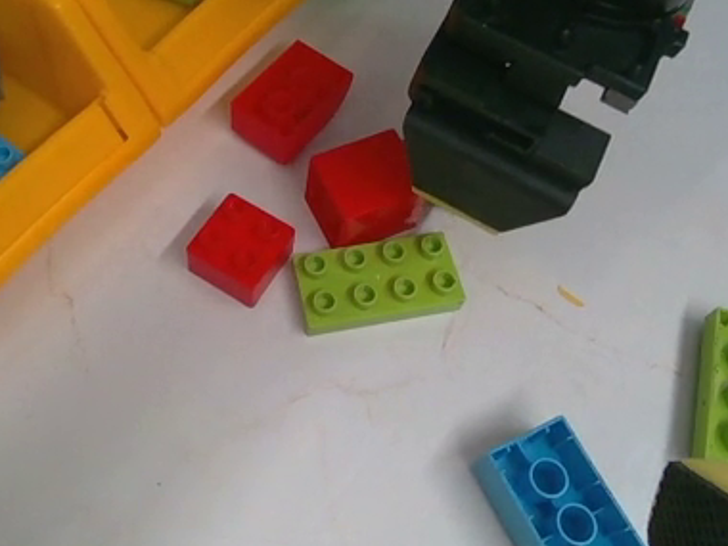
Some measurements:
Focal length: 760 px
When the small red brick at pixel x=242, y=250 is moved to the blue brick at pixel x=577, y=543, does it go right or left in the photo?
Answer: Right
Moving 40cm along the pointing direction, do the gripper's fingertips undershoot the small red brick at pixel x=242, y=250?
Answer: No
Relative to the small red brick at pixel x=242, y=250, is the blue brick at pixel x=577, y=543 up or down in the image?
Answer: Down
